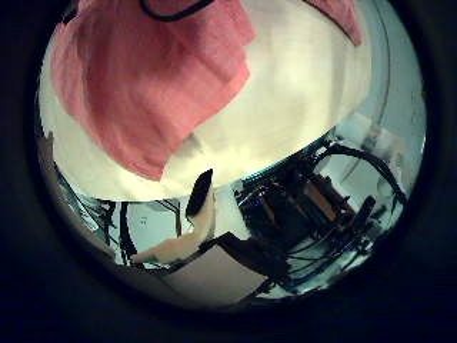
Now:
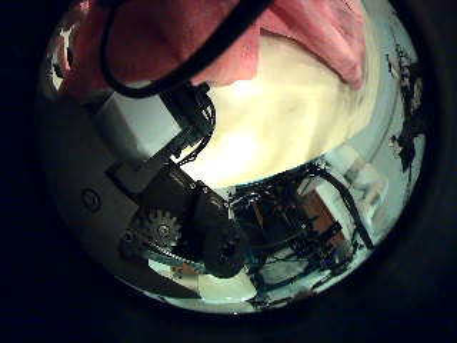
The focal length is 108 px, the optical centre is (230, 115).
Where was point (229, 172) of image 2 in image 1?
[235, 158]
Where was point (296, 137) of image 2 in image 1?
[319, 92]
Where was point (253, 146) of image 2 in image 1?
[270, 103]
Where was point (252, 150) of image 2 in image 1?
[269, 112]
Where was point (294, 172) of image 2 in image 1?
[308, 152]
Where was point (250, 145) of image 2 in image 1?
[266, 100]
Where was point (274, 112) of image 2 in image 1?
[293, 42]
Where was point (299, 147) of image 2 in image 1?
[321, 110]
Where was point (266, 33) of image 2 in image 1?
out of view
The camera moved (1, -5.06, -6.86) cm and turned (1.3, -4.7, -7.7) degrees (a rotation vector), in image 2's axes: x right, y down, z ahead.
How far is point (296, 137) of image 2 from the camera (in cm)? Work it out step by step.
Same point in image 1: (319, 92)
Lens distortion: too large to triangulate
Depth ≈ 17.2 cm
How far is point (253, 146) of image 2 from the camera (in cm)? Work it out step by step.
Same point in image 1: (270, 103)
Lens distortion: small
With the camera's turn undone = (270, 103) rotated by (-1.3, 4.7, 7.7) degrees = (281, 111)
Parallax in y = 111 - 146 = -35 px
Pixels from centre = 111 - 115 = -4 px
Depth = (focal length · move down - pixels from centre · move ahead) / parallax = (108 · (-5.06) - (-4) · (-6.86)) / (-35) = (-546.48 - 27.44) / (-35) = -573.92 / (-35) = 16.4 cm
